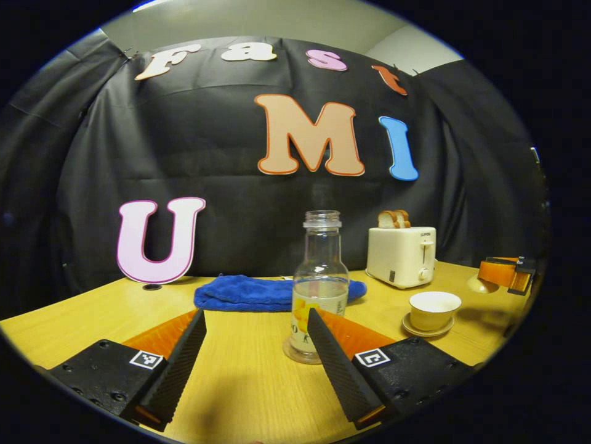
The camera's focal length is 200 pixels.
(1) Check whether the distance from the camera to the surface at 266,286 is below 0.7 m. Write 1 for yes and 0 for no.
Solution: 1
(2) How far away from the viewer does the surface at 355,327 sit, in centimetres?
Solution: 11.1 cm.
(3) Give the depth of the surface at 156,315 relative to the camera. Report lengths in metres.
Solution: 0.249 m.
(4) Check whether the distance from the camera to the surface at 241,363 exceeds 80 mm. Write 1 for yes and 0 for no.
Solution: 1
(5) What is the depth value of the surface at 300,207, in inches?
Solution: 26.5 in.
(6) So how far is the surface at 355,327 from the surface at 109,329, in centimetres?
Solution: 33.4 cm.
